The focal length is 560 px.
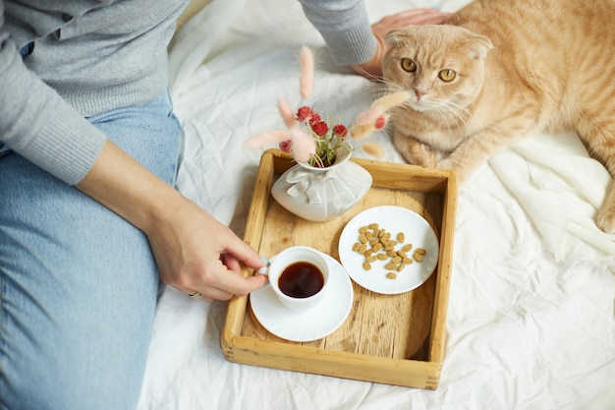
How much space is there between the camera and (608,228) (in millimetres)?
1263

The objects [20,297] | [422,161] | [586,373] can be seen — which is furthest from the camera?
[422,161]

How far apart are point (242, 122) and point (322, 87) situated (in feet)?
0.82

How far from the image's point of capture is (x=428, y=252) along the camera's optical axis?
1.20 m

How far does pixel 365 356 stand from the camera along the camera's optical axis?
1.02m

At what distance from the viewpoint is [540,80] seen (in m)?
1.42

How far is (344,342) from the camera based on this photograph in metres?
1.09

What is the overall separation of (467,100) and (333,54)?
37cm

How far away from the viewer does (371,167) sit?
4.14 ft

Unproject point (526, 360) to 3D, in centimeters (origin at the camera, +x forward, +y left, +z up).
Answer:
(111, -44, -31)

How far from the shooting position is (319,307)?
111cm

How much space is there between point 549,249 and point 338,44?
27.3 inches

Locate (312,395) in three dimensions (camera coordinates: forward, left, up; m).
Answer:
(1.07, -0.01, -0.37)

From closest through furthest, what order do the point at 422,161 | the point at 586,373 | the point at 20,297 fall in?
1. the point at 20,297
2. the point at 586,373
3. the point at 422,161

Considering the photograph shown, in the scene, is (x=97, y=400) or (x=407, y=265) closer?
(x=97, y=400)

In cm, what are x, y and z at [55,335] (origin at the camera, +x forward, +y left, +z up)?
(91, 41, -21)

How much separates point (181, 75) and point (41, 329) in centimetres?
84

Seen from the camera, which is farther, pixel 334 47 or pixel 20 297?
pixel 334 47

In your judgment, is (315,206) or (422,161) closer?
(315,206)

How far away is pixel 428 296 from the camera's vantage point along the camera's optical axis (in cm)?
115

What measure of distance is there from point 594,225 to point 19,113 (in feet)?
3.94

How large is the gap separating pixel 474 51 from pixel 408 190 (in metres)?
0.34

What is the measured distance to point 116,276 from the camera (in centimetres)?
98
